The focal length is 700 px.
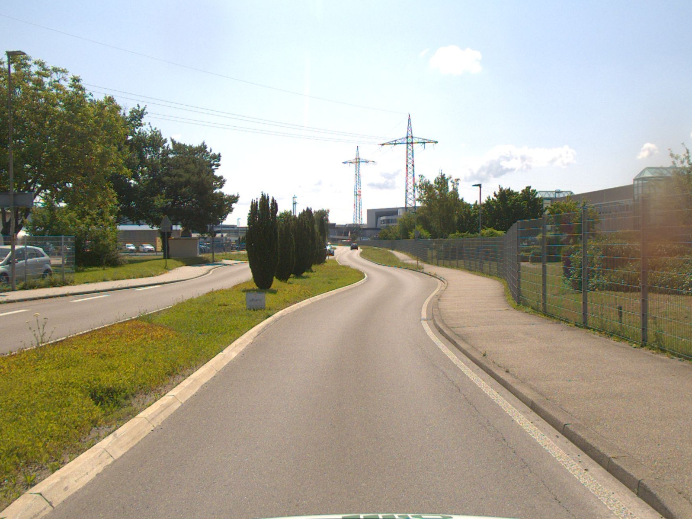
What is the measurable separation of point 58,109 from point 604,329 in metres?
32.3

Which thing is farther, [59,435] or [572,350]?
[572,350]

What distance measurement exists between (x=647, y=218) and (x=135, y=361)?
7383 millimetres

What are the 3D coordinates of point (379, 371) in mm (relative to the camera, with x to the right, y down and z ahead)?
(434, 1370, 8949)

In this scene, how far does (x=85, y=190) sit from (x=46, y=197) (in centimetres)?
235

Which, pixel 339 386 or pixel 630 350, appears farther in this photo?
pixel 630 350

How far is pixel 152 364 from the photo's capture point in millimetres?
8292

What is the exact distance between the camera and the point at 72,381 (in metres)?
7.09

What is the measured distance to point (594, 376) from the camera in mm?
7753

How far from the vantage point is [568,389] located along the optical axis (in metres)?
7.18

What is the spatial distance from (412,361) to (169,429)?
4.42 m

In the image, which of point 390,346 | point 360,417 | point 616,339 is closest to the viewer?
point 360,417

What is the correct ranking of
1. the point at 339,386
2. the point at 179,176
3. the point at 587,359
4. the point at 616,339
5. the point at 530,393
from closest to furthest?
1. the point at 530,393
2. the point at 339,386
3. the point at 587,359
4. the point at 616,339
5. the point at 179,176

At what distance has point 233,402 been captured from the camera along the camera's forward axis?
284 inches

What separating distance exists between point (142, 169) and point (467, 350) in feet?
183

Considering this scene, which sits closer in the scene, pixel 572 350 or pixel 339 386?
pixel 339 386

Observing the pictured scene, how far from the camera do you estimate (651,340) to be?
33.3ft

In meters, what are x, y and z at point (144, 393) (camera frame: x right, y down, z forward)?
(-2.07, 1.31, 7.24)

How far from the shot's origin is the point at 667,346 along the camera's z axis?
963 centimetres

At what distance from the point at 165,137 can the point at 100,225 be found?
14975 mm

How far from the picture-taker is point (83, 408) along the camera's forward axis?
637 cm

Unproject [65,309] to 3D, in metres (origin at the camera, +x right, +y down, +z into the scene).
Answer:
(-7.57, 1.27, 19.02)

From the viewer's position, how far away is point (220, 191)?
62459mm
